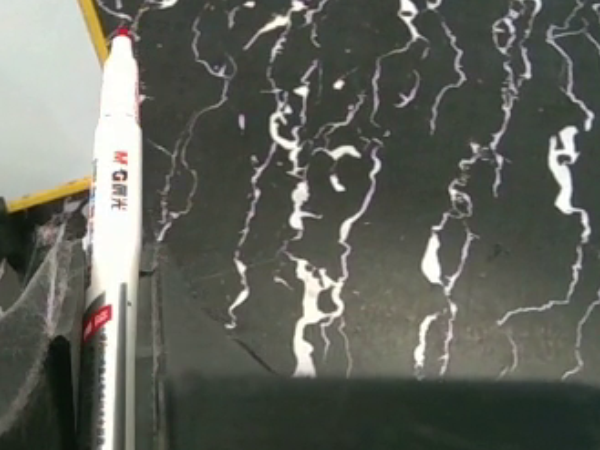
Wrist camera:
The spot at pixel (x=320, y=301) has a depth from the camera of 392 millimeters.
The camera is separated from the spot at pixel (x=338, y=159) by 434 millimeters.
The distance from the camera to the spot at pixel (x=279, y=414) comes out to 34 millimeters.
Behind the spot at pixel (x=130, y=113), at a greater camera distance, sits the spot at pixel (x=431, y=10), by 320 millimeters.
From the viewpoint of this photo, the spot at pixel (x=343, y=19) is 486 millimeters away.
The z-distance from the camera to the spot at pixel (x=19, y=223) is 420 millimeters.
